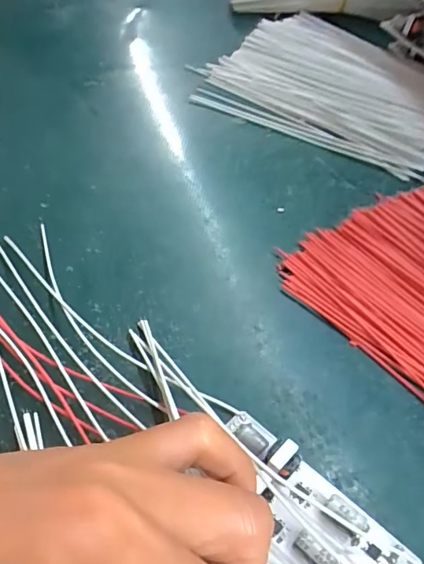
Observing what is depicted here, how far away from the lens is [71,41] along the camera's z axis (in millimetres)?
328

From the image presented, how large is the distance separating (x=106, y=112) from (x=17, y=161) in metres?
0.061

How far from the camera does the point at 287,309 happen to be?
206mm

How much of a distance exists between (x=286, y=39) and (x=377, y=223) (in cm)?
15.4

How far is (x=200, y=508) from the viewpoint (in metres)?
0.110

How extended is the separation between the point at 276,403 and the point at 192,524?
77 millimetres

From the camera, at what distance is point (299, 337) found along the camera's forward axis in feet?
0.650

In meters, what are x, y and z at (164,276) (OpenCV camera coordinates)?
(-0.022, -0.002, 0.210)

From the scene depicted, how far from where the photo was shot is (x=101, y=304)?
20.0cm

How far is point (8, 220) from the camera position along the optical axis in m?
0.229

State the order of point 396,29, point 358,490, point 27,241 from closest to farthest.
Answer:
point 358,490
point 27,241
point 396,29

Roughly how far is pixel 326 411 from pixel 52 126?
229mm

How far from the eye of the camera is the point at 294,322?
20.2 centimetres

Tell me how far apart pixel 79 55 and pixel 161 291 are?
0.685ft

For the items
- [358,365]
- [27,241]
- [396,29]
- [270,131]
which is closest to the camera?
[358,365]

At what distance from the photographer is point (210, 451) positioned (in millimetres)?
127

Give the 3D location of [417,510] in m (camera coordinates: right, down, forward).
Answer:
(0.069, 0.077, 0.156)

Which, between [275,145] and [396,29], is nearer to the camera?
[275,145]

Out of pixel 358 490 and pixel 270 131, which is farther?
pixel 270 131

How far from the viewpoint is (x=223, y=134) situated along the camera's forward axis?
27.4 cm

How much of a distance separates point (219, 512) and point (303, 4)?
342mm

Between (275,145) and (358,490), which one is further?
(275,145)

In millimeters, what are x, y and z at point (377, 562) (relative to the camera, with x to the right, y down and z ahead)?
(52, 89, 144)
